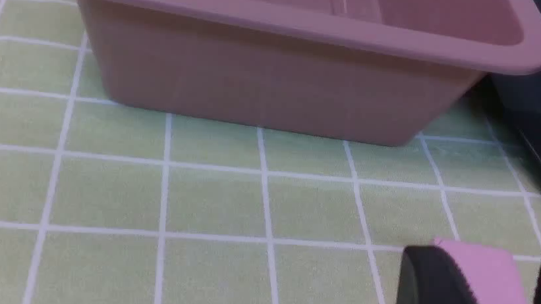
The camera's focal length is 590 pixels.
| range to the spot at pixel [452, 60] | 24.4 cm |
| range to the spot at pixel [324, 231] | 27.3 cm |
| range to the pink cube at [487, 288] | 23.2 cm |
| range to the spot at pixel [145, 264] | 23.9 cm |
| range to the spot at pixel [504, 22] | 28.0 cm |
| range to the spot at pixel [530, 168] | 34.0 cm |
